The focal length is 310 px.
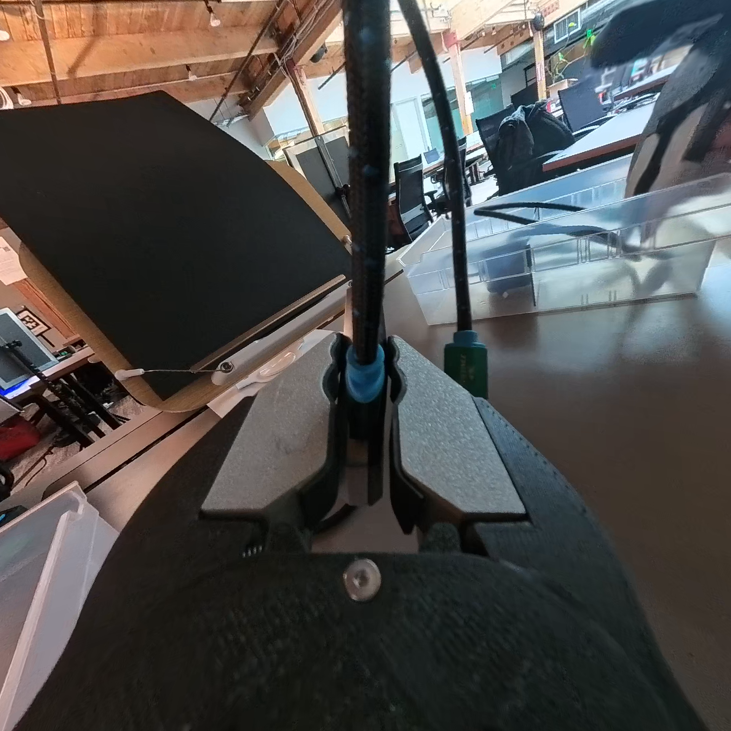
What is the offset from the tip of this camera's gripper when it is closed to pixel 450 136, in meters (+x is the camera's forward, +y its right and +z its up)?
(-0.018, 0.038, 0.085)

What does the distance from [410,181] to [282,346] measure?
9.293ft

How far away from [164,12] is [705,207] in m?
5.918

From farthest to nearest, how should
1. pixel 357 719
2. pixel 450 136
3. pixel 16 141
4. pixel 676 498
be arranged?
pixel 16 141
pixel 676 498
pixel 450 136
pixel 357 719

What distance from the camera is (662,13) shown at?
0.785 feet

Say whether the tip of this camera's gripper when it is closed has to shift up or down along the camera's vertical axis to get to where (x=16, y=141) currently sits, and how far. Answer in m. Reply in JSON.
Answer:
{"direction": "up", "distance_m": 0.243}

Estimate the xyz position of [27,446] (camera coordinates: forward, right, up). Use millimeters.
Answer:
(3095, -3406, -816)

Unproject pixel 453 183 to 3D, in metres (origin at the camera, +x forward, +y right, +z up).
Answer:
(0.142, 0.041, 0.084)

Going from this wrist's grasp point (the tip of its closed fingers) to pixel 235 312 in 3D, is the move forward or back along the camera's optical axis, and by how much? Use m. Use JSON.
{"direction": "forward", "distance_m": 0.186}

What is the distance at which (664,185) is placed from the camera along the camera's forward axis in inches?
10.54

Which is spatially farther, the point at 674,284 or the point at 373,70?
the point at 674,284

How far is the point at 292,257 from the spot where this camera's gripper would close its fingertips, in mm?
282

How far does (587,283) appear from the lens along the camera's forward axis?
0.988 ft

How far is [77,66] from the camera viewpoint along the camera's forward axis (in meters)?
3.540

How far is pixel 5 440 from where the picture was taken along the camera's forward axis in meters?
2.977

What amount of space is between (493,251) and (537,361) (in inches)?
4.85

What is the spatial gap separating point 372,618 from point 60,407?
338.3cm

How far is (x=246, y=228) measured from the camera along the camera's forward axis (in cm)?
38.3

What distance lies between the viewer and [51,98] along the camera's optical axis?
3961mm

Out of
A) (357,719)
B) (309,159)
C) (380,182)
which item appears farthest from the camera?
(309,159)

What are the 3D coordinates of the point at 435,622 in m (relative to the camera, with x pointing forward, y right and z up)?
(0.045, 0.010, -0.038)

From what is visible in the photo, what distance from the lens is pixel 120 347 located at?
28.6 centimetres

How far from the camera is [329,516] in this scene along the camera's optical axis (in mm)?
231

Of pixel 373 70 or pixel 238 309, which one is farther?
pixel 238 309

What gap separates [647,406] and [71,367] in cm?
221.1

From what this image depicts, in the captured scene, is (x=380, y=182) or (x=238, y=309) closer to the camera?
(x=380, y=182)

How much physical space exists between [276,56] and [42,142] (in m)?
6.668
